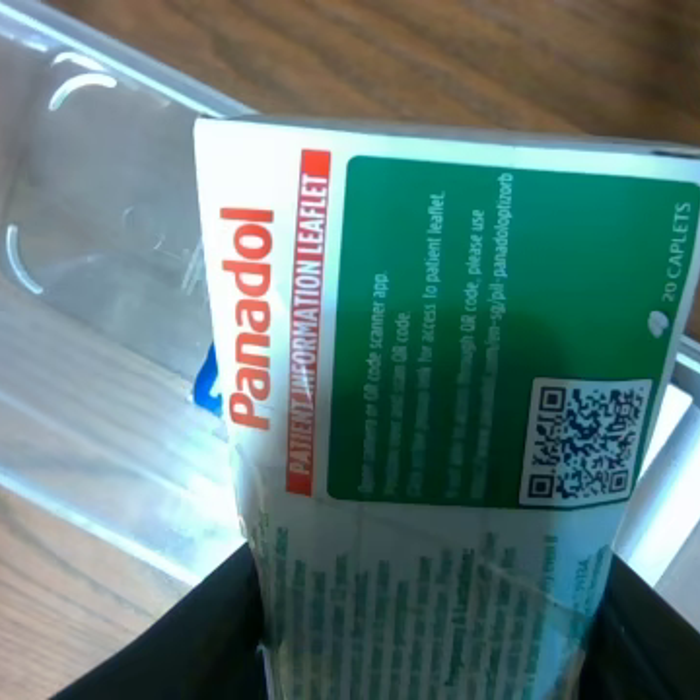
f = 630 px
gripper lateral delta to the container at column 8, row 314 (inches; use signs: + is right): -8
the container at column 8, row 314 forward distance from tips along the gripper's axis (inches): 8
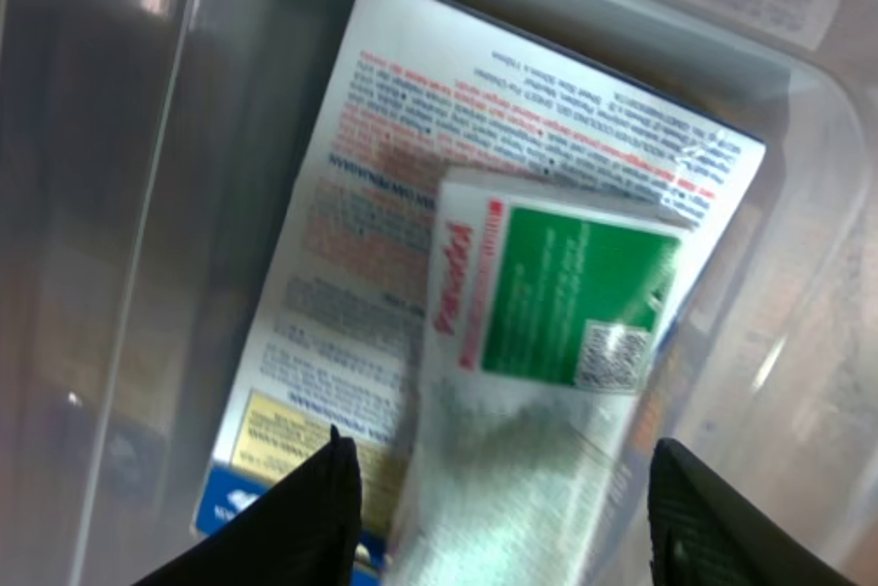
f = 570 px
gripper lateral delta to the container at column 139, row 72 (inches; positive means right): -5
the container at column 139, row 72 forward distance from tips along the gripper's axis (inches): 4
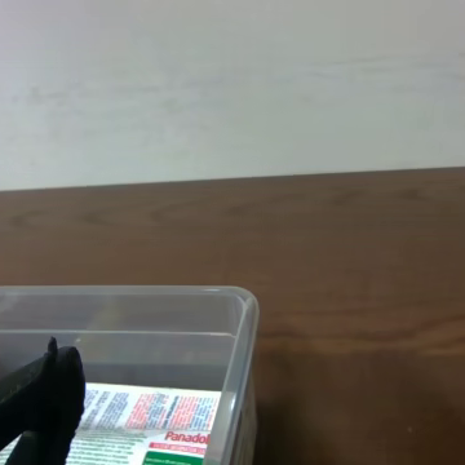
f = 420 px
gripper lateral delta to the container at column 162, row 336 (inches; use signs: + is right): -3
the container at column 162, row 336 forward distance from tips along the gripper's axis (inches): 6
